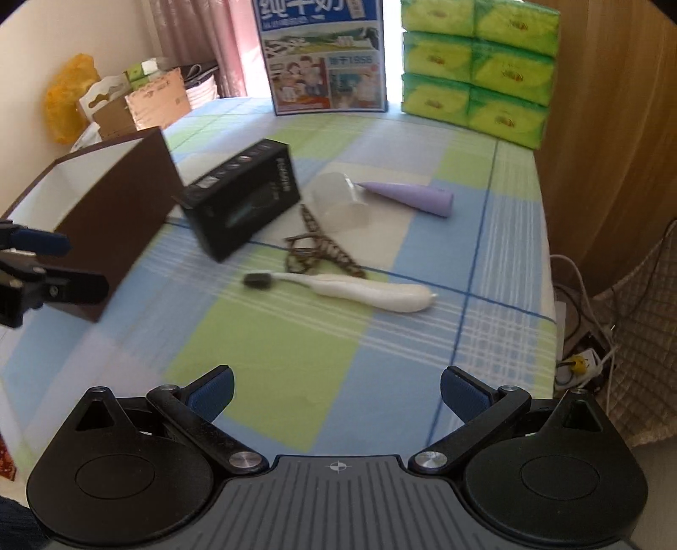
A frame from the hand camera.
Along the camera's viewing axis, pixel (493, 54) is 338 mm out.
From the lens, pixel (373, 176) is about 393 mm away.
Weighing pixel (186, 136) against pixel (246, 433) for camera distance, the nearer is pixel (246, 433).
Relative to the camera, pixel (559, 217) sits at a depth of 605 mm.
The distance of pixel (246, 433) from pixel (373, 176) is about 333 mm.
